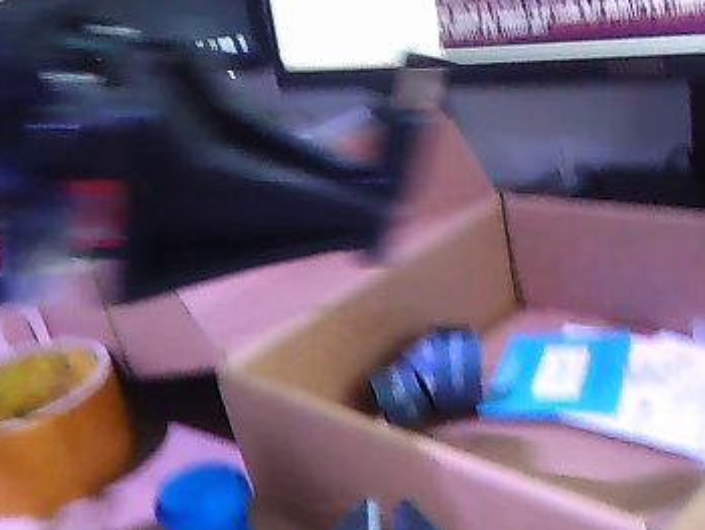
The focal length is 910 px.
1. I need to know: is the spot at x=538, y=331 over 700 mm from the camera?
no
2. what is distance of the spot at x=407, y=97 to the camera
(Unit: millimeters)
277
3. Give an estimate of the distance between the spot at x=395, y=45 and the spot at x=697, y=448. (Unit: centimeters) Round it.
33
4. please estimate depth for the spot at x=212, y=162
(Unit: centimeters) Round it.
25
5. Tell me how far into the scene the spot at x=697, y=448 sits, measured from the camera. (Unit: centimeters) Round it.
37
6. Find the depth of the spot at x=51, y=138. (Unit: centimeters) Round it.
25
